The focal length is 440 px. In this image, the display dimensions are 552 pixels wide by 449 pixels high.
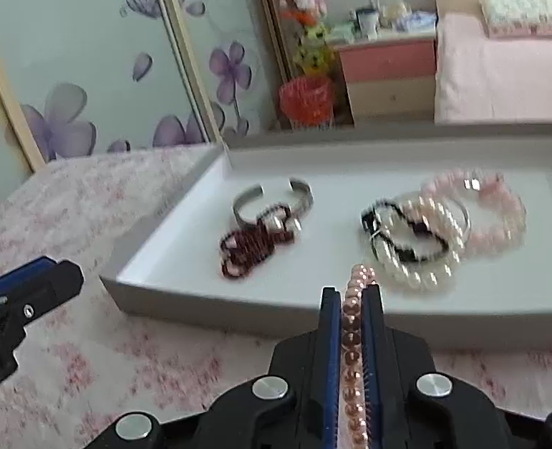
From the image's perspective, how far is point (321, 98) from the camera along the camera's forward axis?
1986mm

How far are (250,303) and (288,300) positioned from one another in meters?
0.048

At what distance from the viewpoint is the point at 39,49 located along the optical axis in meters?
1.021

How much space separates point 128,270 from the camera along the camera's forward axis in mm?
328

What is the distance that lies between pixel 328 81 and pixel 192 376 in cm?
198.8

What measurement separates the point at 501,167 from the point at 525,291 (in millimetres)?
136

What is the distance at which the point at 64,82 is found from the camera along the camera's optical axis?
1.117 meters

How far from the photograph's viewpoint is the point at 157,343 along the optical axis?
286 mm

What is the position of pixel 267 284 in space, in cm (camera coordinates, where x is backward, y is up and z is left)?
(-30.2, -4.1, 0.6)

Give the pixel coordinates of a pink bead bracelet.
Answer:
(354, 355)

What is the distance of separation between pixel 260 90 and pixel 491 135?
1.930 m

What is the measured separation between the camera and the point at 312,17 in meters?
1.994

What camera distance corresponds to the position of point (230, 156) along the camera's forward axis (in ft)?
1.465

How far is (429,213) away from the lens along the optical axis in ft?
0.945

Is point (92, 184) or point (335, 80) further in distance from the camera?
point (335, 80)

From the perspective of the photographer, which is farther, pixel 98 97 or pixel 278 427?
pixel 98 97

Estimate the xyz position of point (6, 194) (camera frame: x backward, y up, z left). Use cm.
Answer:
(-93.3, 5.6, 66.6)

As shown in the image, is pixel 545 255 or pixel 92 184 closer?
pixel 545 255
